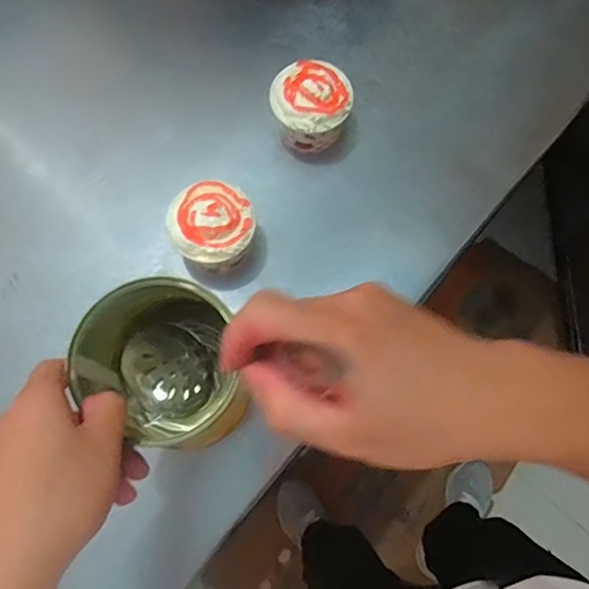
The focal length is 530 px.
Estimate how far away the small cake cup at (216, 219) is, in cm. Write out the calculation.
Opposite edges: (166, 224), (256, 224)
Actual span ~ 8.6 cm
Span in pixels = 256 - 166 = 90 px
Distance = focal length * actual span / span in pixels = 530 * 8.6 / 90 = 50.6 cm
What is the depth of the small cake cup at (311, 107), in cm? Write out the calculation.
Opposite edges: (311, 59), (311, 153)
Actual span ~ 9.7 cm
Span in pixels = 153 - 59 = 94 px
Distance = focal length * actual span / span in pixels = 530 * 9.7 / 94 = 54.7 cm
